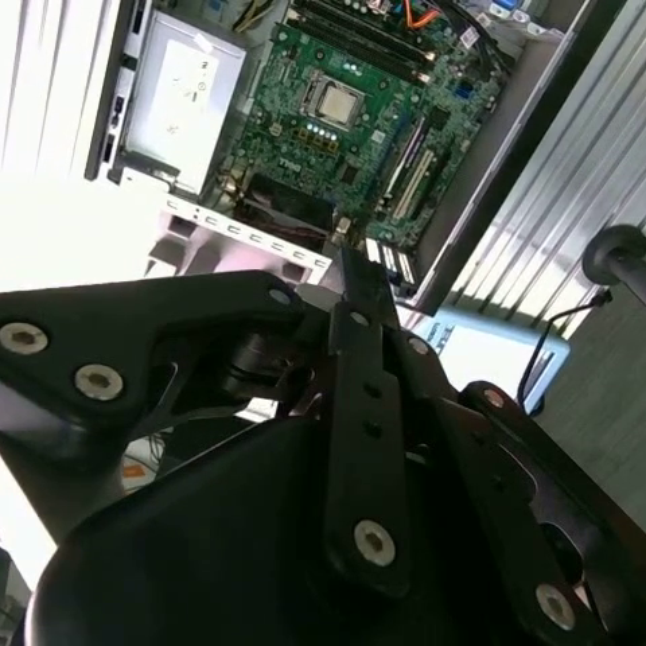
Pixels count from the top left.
Question: Getting the green motherboard at [364, 128] to the grey power box at [190, 67] means moving it which way on screen, right or left?
Answer: left

Question: I'm curious, is the grey power box at [190, 67] narrower than 130 mm? (yes/no)
Answer: Yes

